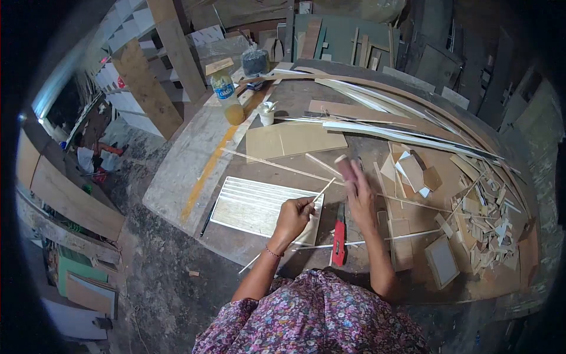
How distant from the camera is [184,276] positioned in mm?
1295

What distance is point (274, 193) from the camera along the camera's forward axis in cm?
57.9

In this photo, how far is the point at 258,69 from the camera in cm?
98.5

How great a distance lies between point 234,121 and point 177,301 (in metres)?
1.628

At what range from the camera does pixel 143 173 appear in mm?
1918

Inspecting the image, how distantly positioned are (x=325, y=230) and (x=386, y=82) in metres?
1.064

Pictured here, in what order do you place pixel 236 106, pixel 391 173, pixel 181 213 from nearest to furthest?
pixel 391 173, pixel 181 213, pixel 236 106

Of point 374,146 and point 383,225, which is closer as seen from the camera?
point 383,225

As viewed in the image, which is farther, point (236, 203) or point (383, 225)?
point (236, 203)

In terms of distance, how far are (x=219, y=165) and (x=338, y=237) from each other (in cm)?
54.2

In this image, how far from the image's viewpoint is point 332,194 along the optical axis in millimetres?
564

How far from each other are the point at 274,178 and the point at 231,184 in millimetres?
152

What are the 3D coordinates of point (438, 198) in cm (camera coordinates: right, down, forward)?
(56.1, 6.1, 52.9)

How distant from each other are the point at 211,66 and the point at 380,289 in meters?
0.899

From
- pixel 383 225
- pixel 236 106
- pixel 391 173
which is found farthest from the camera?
pixel 236 106

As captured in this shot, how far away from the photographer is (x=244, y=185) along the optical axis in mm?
599

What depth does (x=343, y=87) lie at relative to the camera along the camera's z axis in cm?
79.7

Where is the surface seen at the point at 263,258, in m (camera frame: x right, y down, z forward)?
(-0.058, 0.145, 0.324)

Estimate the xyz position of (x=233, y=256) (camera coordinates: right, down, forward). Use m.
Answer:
(-0.180, 0.220, 0.496)

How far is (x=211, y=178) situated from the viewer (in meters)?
0.692

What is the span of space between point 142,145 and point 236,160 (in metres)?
2.798

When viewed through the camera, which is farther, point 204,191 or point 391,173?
point 204,191

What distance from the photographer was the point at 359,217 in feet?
1.086
